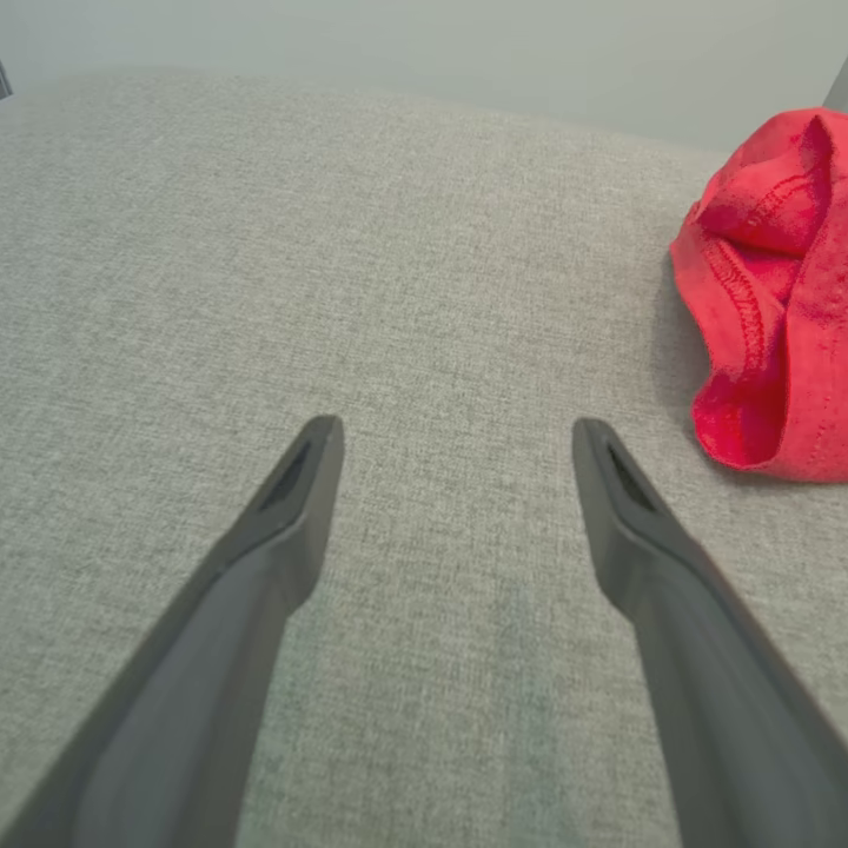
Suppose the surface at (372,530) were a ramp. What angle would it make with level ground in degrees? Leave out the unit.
0
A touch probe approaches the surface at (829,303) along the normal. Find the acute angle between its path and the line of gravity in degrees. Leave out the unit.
25
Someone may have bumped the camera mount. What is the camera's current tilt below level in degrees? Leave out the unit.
53
